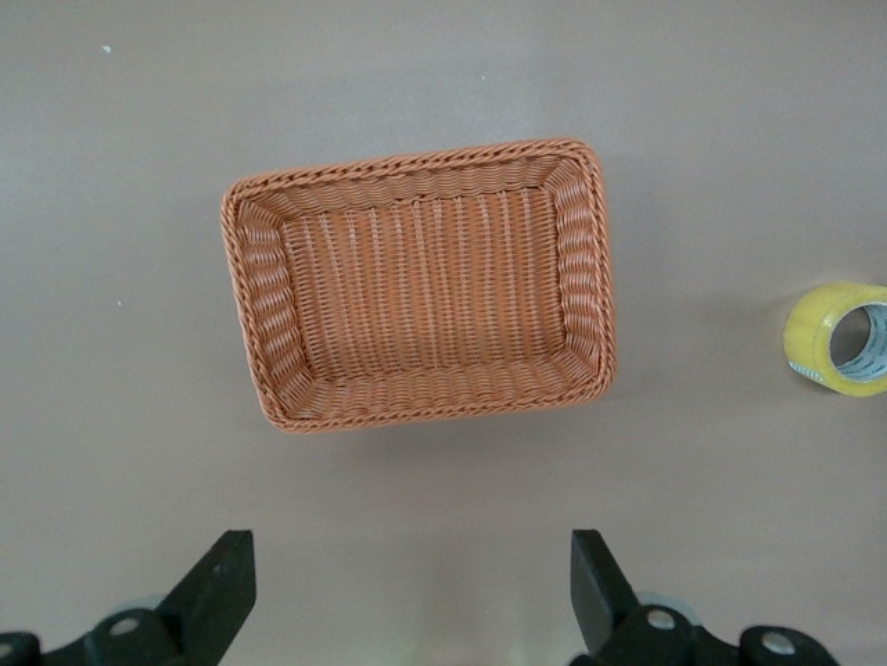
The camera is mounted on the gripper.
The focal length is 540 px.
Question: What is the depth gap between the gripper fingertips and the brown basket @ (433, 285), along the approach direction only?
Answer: 39.1 centimetres.

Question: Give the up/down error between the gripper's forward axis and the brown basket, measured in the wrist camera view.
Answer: Move 8.3 centimetres up.

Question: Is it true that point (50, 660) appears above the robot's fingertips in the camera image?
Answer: No.

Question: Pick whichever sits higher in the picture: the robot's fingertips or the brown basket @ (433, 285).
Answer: In the picture, the brown basket @ (433, 285) appears higher than the robot's fingertips.

